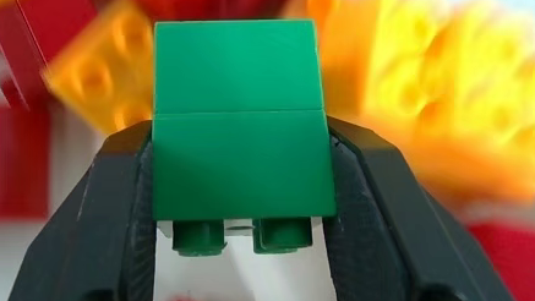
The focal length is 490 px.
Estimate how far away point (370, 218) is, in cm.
6.8
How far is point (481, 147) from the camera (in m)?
0.11
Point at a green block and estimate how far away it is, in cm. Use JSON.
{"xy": [241, 129], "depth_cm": 8.7}
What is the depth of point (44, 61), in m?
0.13
